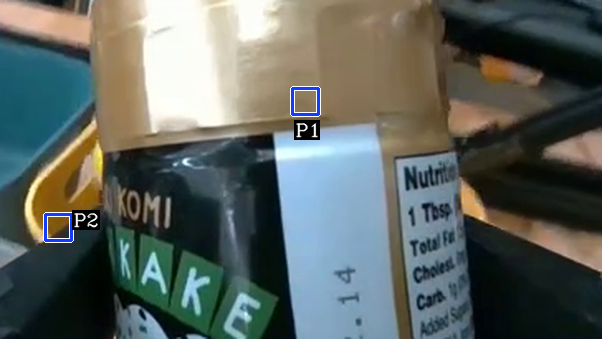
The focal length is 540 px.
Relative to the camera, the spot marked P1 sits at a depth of 6.9 cm.
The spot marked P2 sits 23.4 cm from the camera.
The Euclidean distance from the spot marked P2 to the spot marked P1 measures 20.2 cm.
